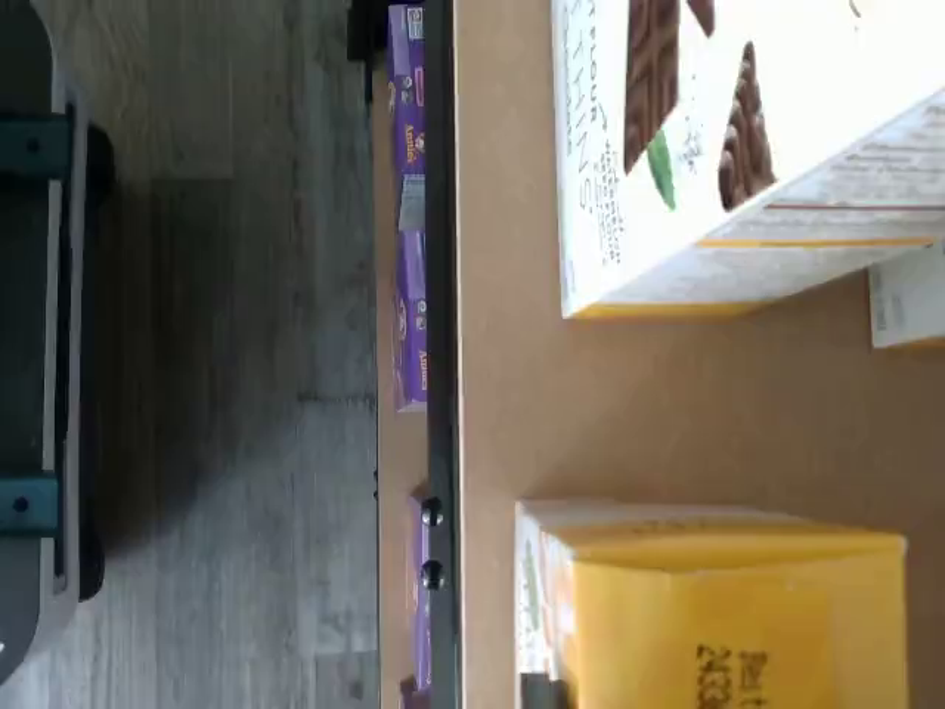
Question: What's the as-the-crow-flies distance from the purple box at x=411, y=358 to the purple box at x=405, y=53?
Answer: Straight-line distance, the purple box at x=411, y=358 to the purple box at x=405, y=53: 24.6 cm.

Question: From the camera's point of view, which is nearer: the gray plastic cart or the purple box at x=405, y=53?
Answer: Weighing the gray plastic cart against the purple box at x=405, y=53 for camera distance, the nearer is the gray plastic cart.

